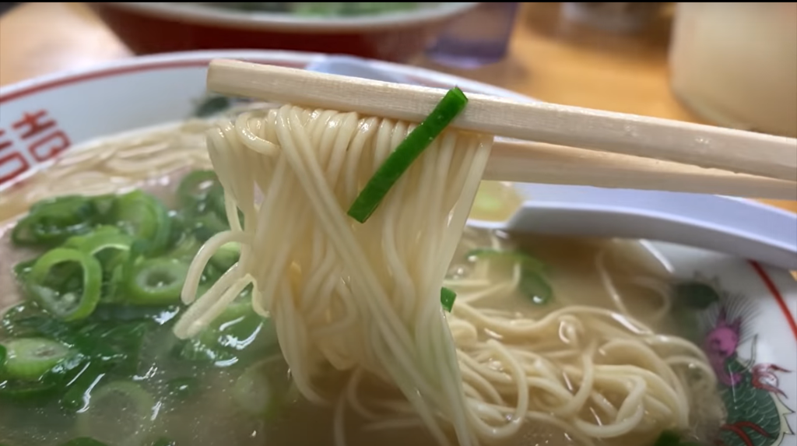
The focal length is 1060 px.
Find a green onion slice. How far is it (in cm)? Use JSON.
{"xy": [407, 153], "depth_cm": 18.9}
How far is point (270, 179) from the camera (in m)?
0.199
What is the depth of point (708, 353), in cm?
23.3
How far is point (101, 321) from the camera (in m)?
0.224
